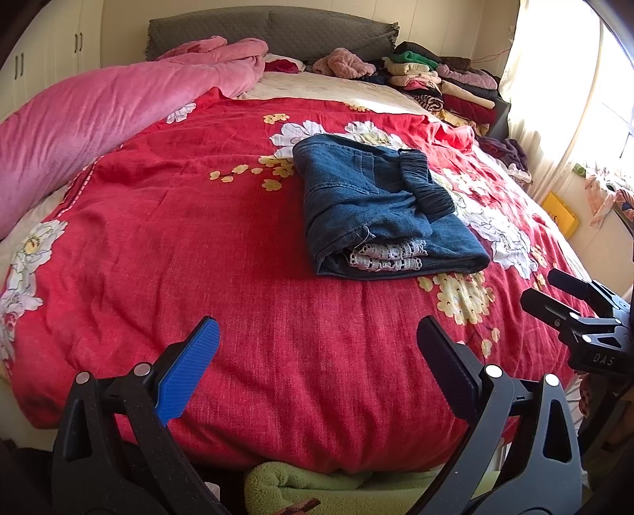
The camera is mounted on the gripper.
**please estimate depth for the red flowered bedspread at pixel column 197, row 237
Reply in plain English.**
Looking through the camera, the red flowered bedspread at pixel column 197, row 237 is about 201 millimetres away.

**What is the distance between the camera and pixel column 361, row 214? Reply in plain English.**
Measured from the camera, pixel column 361, row 214 is 166 millimetres away.

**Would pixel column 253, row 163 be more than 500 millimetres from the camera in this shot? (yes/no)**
No

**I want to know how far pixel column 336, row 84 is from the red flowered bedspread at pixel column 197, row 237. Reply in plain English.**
Measured in 3D, the distance from pixel column 336, row 84 to the red flowered bedspread at pixel column 197, row 237 is 1283 millimetres.

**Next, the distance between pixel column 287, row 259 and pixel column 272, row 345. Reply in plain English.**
From pixel column 287, row 259 to pixel column 272, row 345 it is 73 millimetres.

